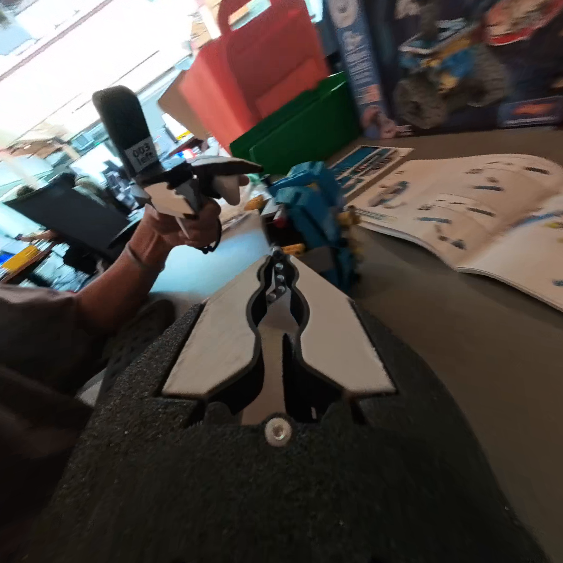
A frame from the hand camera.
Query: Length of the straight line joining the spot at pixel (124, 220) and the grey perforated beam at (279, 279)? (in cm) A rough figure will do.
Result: 159 centimetres
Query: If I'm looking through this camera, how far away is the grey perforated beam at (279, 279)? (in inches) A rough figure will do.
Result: 6 inches
